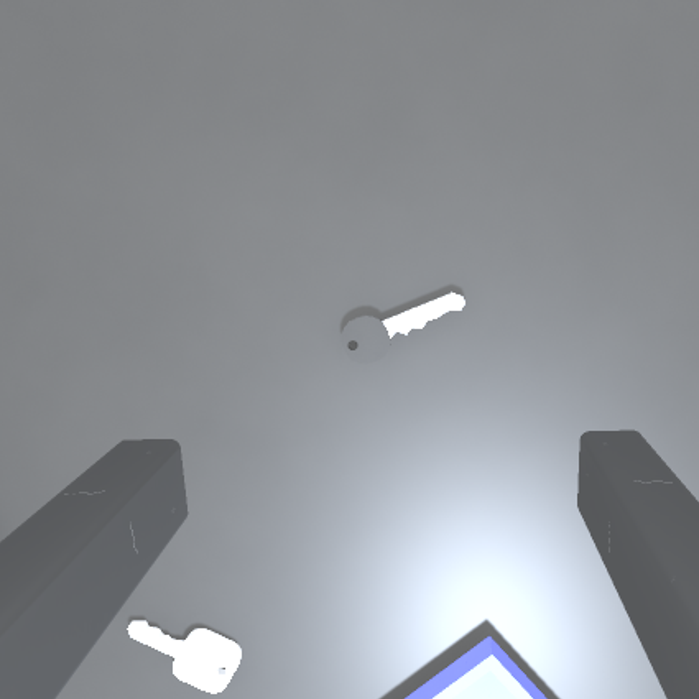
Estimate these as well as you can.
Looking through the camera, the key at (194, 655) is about 27.9 centimeters away.
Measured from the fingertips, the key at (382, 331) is 12.6 centimeters away.
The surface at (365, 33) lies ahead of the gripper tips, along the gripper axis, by 13.4 centimeters.
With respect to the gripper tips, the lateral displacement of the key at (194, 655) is 9.2 centimeters left.
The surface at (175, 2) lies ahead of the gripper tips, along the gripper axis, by 13.4 centimeters.
